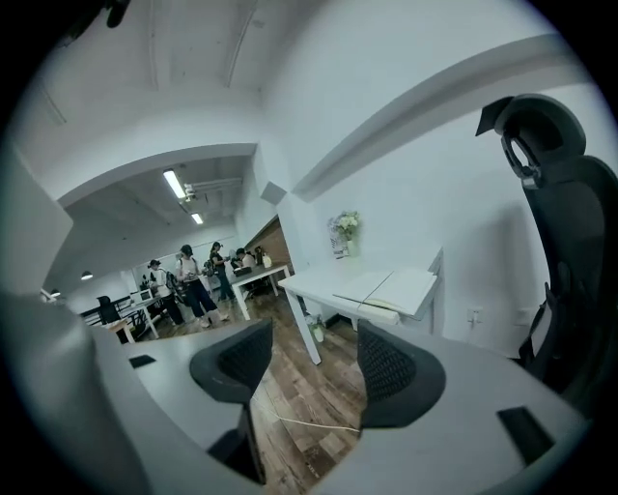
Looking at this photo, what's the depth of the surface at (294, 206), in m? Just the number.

1.411

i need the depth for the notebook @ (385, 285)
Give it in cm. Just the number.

44.0

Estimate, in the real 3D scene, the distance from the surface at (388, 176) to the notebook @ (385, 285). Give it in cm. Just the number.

64.9

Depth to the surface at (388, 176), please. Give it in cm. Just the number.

74.0

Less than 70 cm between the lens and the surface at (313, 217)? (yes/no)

no

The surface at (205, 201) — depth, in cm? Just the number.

408.3

